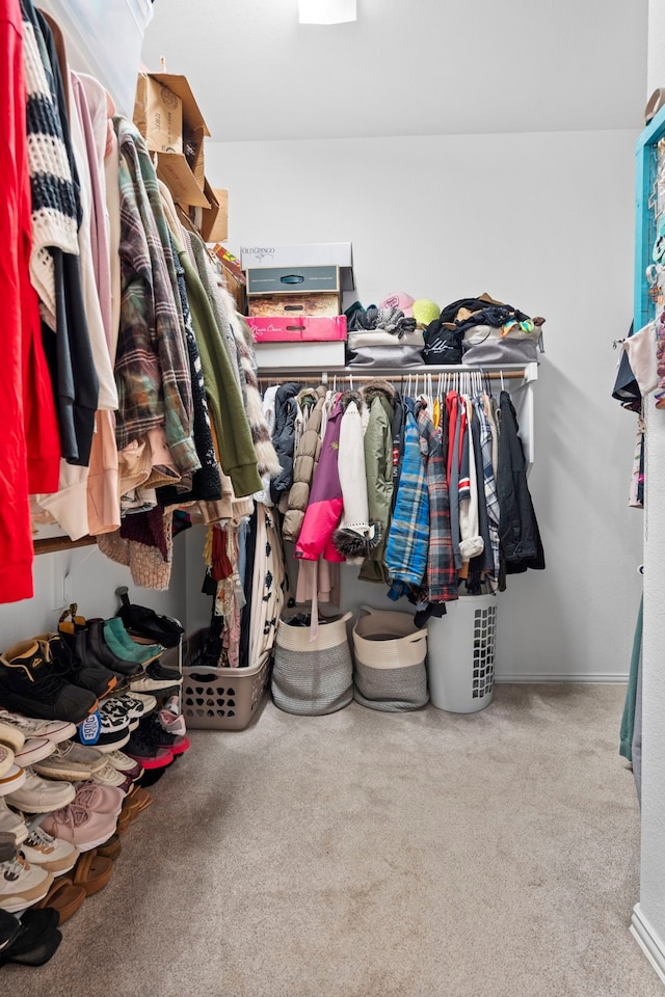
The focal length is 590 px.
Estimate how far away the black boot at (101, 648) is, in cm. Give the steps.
Edge pixels: (87, 620), (134, 676)
Physical size parallel to the image plane ≈ 21.4 cm
Size in the image = sqrt((134 - 87)^2 + (676 - 620)^2) = 73 px
Distance from the camera = focal length * physical size / size in the image = 590 * 21.4 / 73 = 173.0 cm
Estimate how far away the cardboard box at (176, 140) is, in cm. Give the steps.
Edge pixels: (148, 72), (206, 208)
Physical size parallel to the image plane ≈ 38.3 cm
Size in the image = sqrt((206 - 148)^2 + (208 - 72)^2) = 148 px
Distance from the camera = focal length * physical size / size in the image = 590 * 38.3 / 148 = 152.7 cm
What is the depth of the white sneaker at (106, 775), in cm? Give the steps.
Edge pixels: (99, 769), (121, 786)
Physical size parallel to the image plane ≈ 7.4 cm
Size in the image = sqrt((121 - 99)^2 + (786 - 769)^2) = 28 px
Distance from the camera = focal length * physical size / size in the image = 590 * 7.4 / 28 = 155.9 cm
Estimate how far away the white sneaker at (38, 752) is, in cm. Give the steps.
Edge pixels: (15, 762), (54, 743)
Physical size parallel to the image plane ≈ 9.4 cm
Size in the image = sqrt((54 - 15)^2 + (762 - 743)^2) = 43 px
Distance from the camera = focal length * physical size / size in the image = 590 * 9.4 / 43 = 129.0 cm
